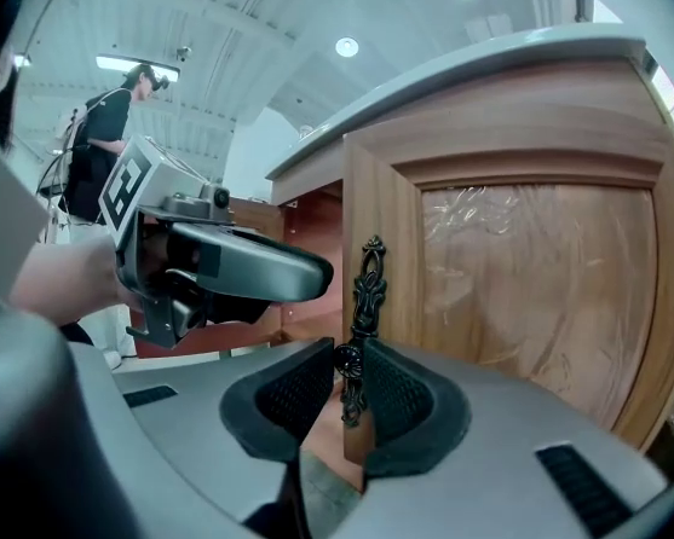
closer to camera (the surface at (231, 259) vs the surface at (195, 290)) ... The surface at (231, 259)
closer to viewer the surface at (315, 135) vs the surface at (258, 112) ... The surface at (315, 135)
straight-line distance the surface at (312, 87) to the surface at (315, 135) ... 264.2 in
sensor-to-surface at (312, 87) distance ... 161.6 in
distance to the surface at (330, 201) minus distance to the surface at (191, 258) ... 15.2 in
